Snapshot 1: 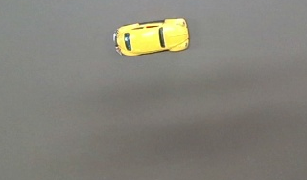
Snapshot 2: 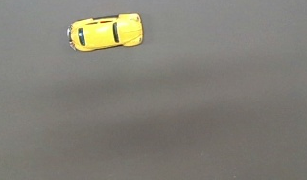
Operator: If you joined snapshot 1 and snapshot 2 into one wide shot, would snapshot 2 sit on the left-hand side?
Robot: No
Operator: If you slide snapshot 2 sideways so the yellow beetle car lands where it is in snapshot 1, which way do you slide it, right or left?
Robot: Right
